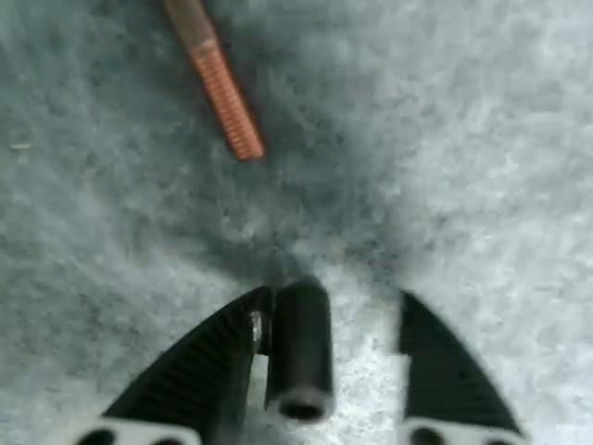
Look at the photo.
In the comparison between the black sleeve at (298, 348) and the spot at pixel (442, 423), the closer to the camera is the spot at pixel (442, 423).
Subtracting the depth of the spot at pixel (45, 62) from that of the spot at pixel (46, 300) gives 25 mm.
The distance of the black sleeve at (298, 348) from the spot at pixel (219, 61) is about 73 mm.
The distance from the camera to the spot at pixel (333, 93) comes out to 106 mm.
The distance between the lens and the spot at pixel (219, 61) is 99 mm.
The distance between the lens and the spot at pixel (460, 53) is 103 mm.
